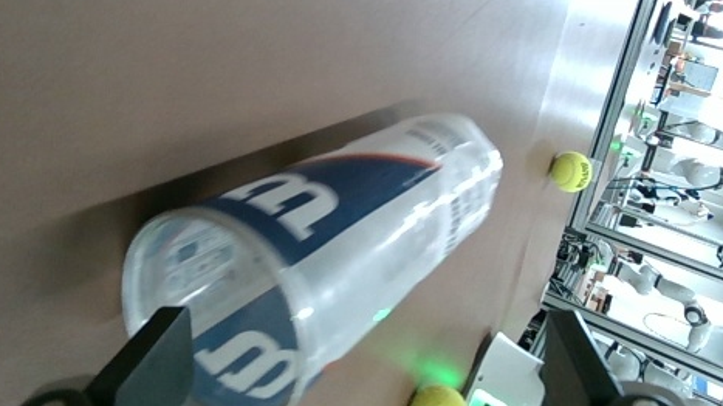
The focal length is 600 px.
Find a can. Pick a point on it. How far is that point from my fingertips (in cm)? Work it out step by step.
Where the fingertips would meet: pixel (368, 343), depth ≈ 16.4 cm
Can: pixel (285, 265), depth ≈ 18.5 cm
Forward = object depth - fingertip depth = 18.5 - 16.4 = 2.1 cm
Right of the fingertips ≈ -2.7 cm
Down from the fingertips ≈ -1.6 cm
Straight-line distance = √(forward² + right² + down²) = √(2.1² + (-2.7)² + (-1.6)²) = 3.8 cm
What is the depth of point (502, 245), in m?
0.85
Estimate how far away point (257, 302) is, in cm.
19.0
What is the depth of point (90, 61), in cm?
16.9
